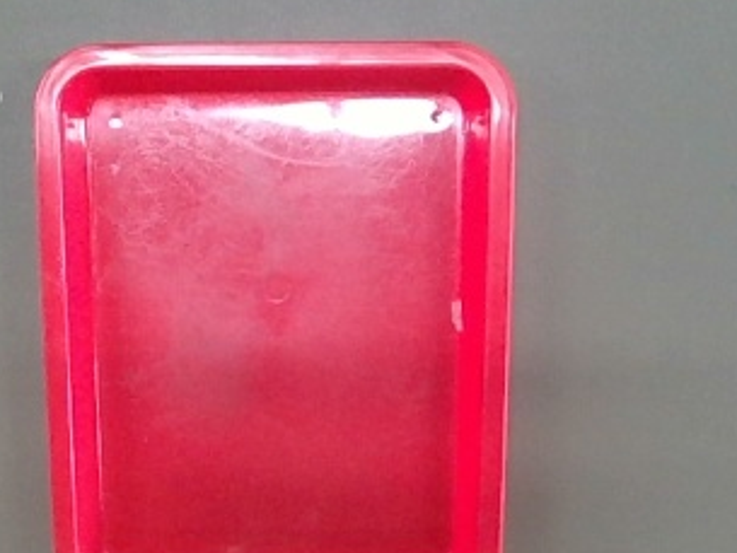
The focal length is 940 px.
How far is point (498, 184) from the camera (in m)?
0.53
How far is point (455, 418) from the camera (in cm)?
57.0
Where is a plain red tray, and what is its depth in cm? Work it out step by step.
Location: (279, 218)
Edge pixels: (44, 330), (508, 330)
Span in pixels = 508 - 44 = 464 px
Actual span ≈ 26.8 cm
Distance from the camera = focal length · actual span / span in pixels = 940 · 26.8 / 464 = 54.3 cm
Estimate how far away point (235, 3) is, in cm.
53.6
